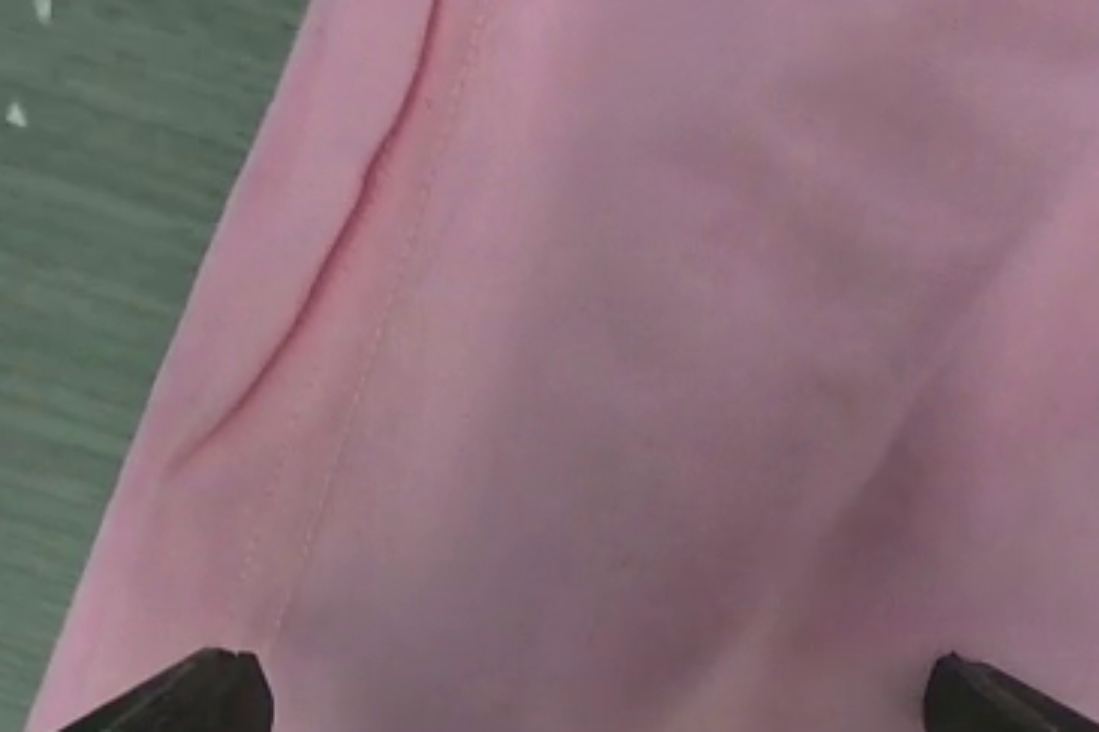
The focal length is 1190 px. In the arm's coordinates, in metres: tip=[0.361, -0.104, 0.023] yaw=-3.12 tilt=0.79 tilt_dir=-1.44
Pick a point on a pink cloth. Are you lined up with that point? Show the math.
Pink cloth: at (805, 251)
Spot straight below the gripper: (602, 676)
Error right in the picture ≈ 0.025 m
Error up in the picture ≈ 0.054 m
Picture right, in the arm's axes = (cos(yaw), sin(yaw)) = (cos(-3.12), sin(-3.12)) = (-1.000, -0.022)
Picture up, in the arm's axes = (-sin(yaw), cos(yaw)) = (0.022, -1.000)
Move = error right × picture right + error up × picture up = 0.025 × (-1.000, -0.022) + 0.054 × (0.022, -1.000) = (-0.024, -0.055) m
Target = tip + move = (0.361, -0.104) + (-0.024, -0.055) = (0.337, -0.159) m
Distance to move = √((-0.024)² + (-0.055)²) = 0.060 m
Lined up (within 0.02 m)? 0.060 ≥ 0.02, so no
